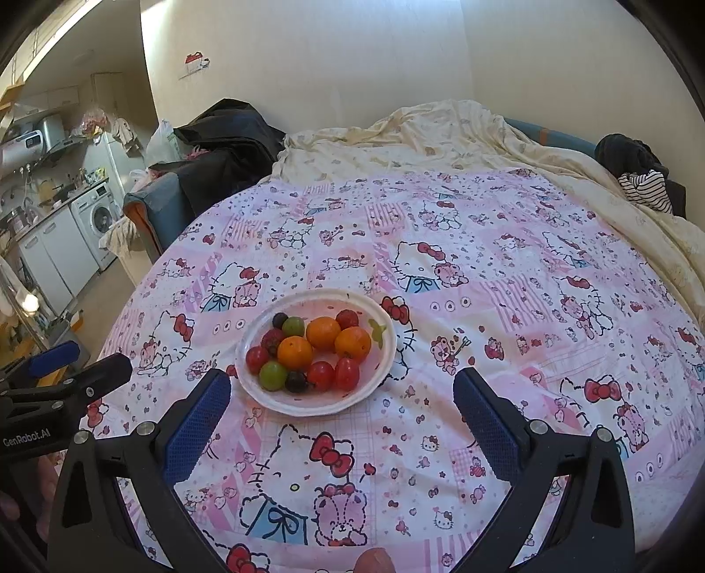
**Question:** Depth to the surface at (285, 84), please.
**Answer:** 122.0 cm

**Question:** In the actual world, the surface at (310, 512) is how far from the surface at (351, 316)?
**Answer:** 23.9 cm

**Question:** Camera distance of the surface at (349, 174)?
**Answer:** 93.4 cm

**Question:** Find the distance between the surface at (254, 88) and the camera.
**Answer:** 120.7 cm

